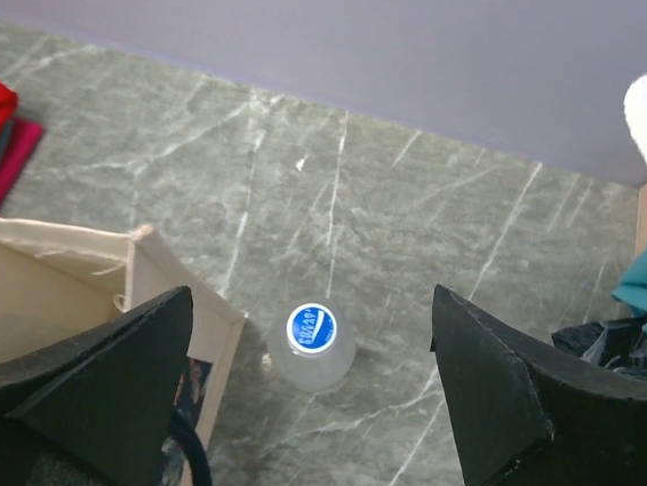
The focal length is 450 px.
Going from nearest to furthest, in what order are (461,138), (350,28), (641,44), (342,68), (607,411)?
(607,411)
(641,44)
(350,28)
(342,68)
(461,138)

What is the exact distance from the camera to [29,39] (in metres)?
0.594

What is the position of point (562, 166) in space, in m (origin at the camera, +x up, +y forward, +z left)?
(0.092, 0.532, -0.286)

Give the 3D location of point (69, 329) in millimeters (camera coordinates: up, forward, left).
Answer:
(-77, 397, 226)

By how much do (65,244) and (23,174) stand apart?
14.38 inches

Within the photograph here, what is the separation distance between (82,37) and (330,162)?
38.0 cm

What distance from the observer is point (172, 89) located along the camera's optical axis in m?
0.568

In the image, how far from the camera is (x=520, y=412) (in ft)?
0.261

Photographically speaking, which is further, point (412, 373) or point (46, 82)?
point (46, 82)

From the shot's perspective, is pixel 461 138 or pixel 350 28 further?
pixel 461 138

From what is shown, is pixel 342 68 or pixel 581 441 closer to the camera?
pixel 581 441

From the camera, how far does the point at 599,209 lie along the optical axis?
516mm

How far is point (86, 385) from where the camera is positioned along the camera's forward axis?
0.280 ft

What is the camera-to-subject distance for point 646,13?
1.141 ft

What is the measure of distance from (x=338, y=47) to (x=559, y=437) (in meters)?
0.475

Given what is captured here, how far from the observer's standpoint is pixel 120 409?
0.326ft

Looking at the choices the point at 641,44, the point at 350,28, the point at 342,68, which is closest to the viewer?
the point at 641,44

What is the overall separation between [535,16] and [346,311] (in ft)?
1.060

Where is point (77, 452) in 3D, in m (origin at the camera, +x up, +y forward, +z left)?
(-0.039, 0.083, 0.046)

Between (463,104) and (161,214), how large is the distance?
0.361 metres

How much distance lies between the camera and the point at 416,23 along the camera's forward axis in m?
0.421

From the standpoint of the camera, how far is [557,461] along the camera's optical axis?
0.222 ft

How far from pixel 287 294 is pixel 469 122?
28.6 centimetres
